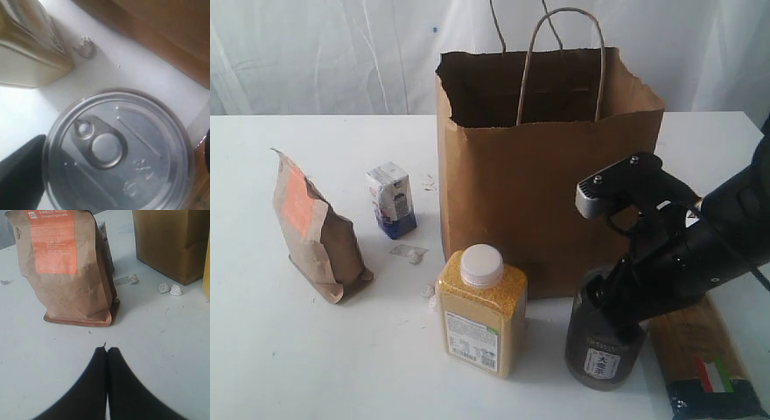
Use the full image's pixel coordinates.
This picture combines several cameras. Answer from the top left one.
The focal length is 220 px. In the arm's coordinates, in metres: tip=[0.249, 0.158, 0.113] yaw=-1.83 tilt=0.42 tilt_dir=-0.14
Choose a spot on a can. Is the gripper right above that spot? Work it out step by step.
Can: at (115, 148)
Where the gripper would land: (121, 152)
Error right in the picture ≈ -0.002 m
Error up in the picture ≈ 0.005 m
Picture right, in the arm's axes = (cos(yaw), sin(yaw)) = (cos(-1.83), sin(-1.83)) = (-0.256, -0.967)
Picture up, in the arm's axes = (-sin(yaw), cos(yaw)) = (0.967, -0.256)
Move = error right * picture right + error up * picture up = -0.002 * (-0.256, -0.967) + 0.005 * (0.967, -0.256) = (0.005, 0.001) m
Target = tip + move = (0.249, 0.158) + (0.005, 0.001) = (0.254, 0.159) m
Length of the move = sqrt(0.005^2 + 0.001^2) = 0.005 m
Lined up (within 0.02 m)? 0.005 < 0.02, so yes
